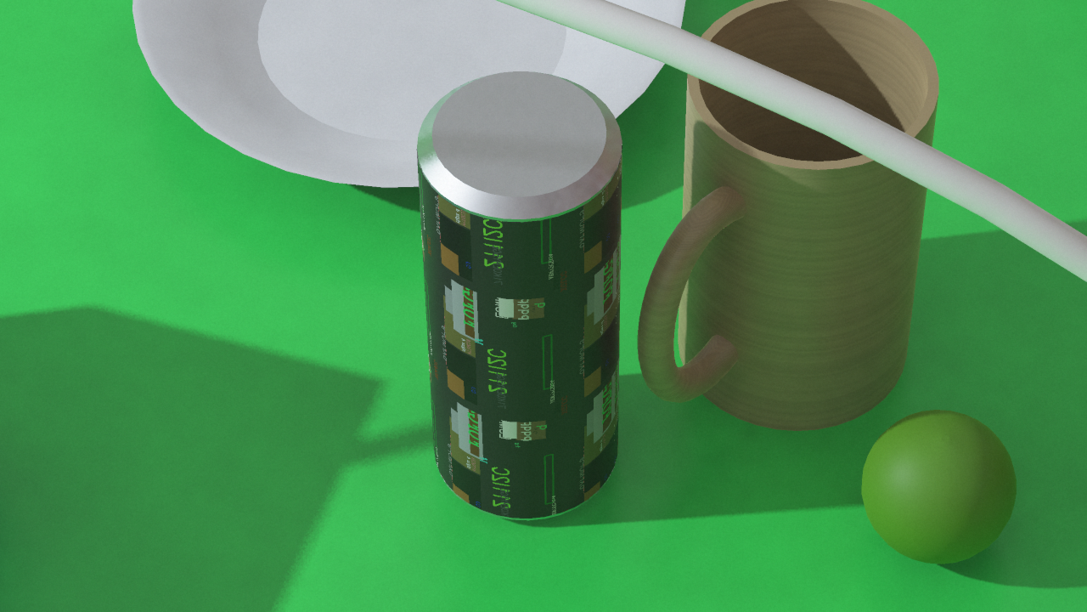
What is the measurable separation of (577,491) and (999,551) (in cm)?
12.0

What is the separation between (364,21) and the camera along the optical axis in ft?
3.352

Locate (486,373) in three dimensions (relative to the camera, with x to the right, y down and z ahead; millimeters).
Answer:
(-15, 18, 842)

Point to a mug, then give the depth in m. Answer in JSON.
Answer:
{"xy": [793, 230], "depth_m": 0.849}

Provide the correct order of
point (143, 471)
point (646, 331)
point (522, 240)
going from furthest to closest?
point (143, 471) > point (646, 331) > point (522, 240)

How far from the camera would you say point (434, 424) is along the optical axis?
887mm

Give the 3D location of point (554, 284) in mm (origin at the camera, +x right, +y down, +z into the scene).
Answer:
(3, -6, 814)

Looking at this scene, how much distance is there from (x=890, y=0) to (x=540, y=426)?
0.814 ft

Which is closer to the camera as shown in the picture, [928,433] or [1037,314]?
[928,433]

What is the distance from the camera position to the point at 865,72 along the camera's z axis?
0.887 metres

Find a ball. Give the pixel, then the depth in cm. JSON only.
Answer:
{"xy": [938, 486], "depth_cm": 85.2}

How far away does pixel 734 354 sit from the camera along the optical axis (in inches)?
35.24

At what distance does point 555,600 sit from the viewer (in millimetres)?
875

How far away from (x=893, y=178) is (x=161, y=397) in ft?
0.755

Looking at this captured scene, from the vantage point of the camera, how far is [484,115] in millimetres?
812

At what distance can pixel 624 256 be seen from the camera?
3.146 feet

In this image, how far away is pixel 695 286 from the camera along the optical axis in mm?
895

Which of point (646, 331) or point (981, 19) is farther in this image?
point (981, 19)

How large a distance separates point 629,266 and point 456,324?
5.24 inches
